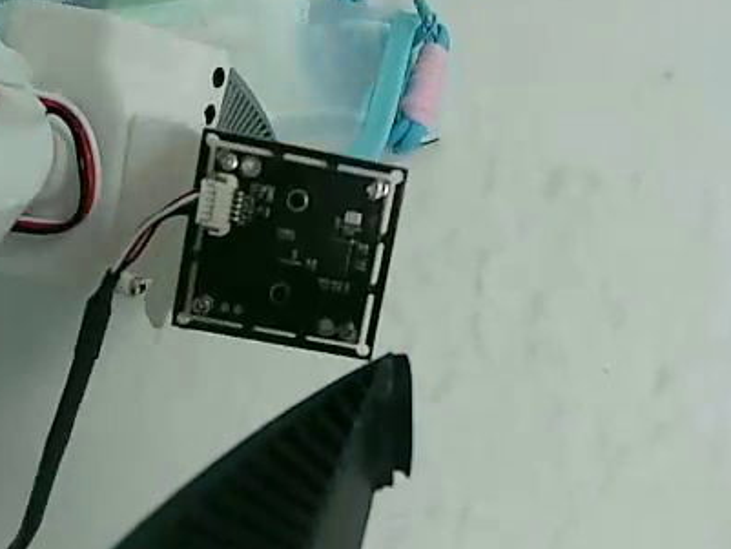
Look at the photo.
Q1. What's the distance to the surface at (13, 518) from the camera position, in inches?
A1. 12.4 inches

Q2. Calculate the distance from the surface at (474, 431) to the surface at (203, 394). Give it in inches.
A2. 4.2 inches

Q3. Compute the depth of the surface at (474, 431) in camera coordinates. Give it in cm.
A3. 32.1 centimetres

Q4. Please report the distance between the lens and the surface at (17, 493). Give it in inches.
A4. 12.5 inches

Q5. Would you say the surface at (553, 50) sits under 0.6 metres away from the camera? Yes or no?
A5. yes

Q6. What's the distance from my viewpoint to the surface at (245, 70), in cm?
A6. 36.1 centimetres

